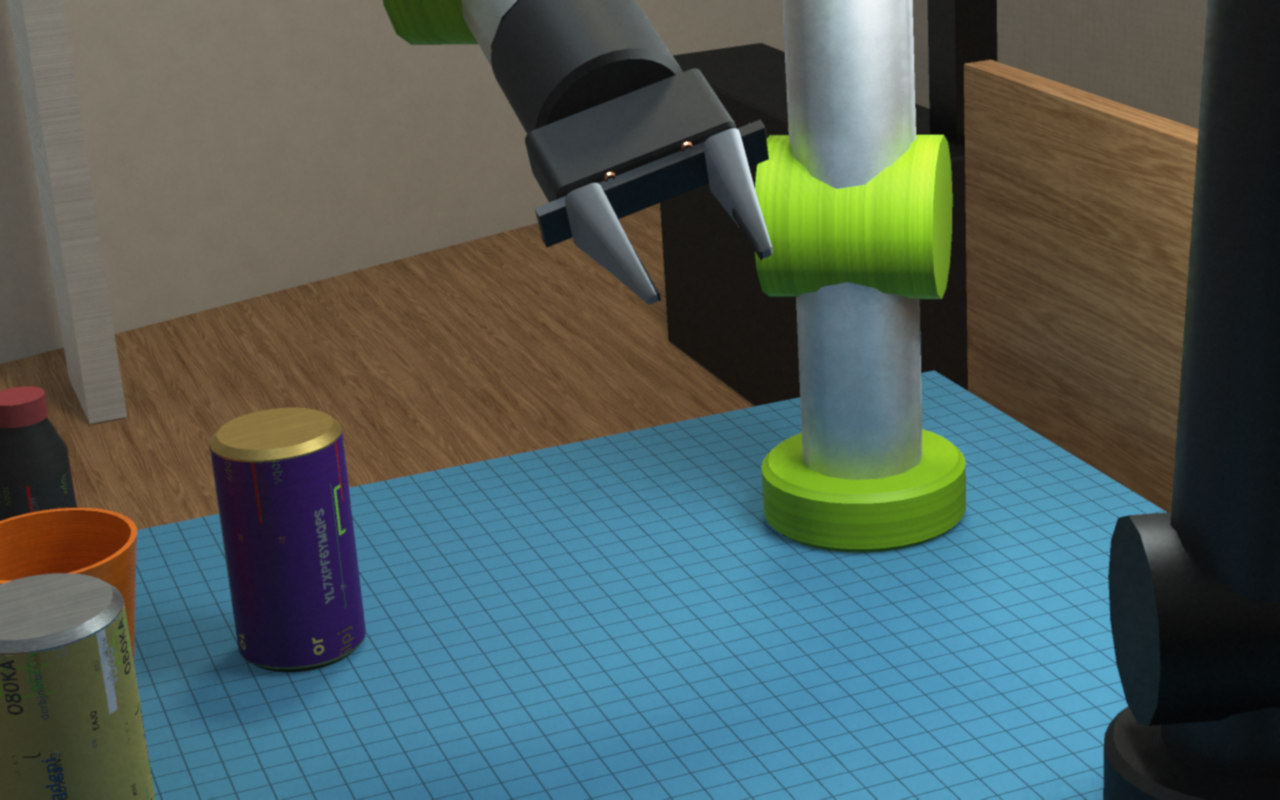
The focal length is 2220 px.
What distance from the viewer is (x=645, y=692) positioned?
3.548 ft

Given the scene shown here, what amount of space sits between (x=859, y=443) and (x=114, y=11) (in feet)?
8.970

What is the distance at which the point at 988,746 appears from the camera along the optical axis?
39.82 inches

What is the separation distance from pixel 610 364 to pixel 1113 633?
2571mm

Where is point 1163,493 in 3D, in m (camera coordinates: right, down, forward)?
(0.308, 0.055, 1.303)

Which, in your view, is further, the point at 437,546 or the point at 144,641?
the point at 437,546

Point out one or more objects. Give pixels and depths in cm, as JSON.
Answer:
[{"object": "can", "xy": [288, 538], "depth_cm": 109.6}]

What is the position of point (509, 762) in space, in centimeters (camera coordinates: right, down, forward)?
(-6.0, 16.8, 102.6)

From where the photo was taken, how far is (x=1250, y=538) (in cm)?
85.8

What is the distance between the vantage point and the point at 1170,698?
880 millimetres

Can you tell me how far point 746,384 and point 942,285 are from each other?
6.878 feet

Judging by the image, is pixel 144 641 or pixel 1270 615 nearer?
pixel 1270 615

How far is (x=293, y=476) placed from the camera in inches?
42.76

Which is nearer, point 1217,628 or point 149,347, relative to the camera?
point 1217,628

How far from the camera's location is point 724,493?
1308 millimetres

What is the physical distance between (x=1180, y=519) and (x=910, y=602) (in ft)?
0.949

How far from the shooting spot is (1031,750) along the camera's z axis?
3.299 ft

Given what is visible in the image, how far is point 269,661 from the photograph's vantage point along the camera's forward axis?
1.121 metres
